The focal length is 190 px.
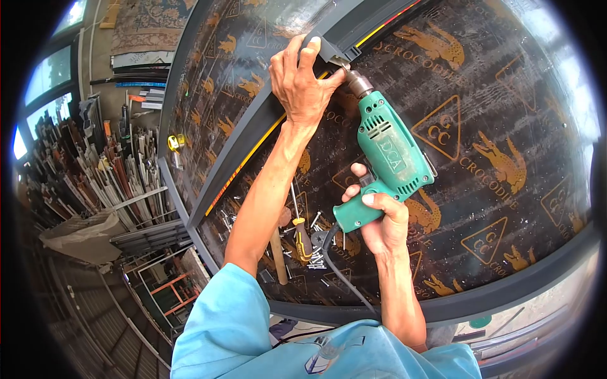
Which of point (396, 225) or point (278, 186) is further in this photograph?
point (278, 186)

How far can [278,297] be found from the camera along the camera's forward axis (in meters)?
0.67

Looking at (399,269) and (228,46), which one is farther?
(228,46)

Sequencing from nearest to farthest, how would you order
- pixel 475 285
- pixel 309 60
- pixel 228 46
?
1. pixel 309 60
2. pixel 475 285
3. pixel 228 46

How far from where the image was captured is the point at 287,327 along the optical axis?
6.357 feet

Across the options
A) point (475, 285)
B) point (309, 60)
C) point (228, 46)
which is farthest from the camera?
point (228, 46)

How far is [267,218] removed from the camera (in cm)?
29.6

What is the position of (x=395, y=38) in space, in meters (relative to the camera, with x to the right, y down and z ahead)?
(0.127, -0.220, 0.205)

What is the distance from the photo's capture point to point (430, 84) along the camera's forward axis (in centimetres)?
20.5

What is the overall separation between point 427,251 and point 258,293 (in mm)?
283

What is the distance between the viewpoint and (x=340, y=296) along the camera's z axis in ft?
1.46

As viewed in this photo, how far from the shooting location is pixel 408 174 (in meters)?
0.22

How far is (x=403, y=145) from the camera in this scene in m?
0.21

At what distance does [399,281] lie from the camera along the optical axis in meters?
0.25

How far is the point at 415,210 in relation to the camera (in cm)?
27.7

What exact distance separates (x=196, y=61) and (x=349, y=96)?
646 mm

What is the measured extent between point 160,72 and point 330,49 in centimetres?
198.5

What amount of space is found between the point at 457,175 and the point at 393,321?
25.9cm

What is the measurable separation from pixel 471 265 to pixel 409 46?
368 mm

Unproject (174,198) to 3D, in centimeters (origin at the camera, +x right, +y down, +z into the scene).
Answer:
(-87.1, 7.3, 102.2)

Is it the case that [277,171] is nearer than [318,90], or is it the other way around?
[318,90]

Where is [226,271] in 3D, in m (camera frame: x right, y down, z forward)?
(-0.112, 0.115, 0.228)

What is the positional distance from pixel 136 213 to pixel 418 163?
3.15 meters
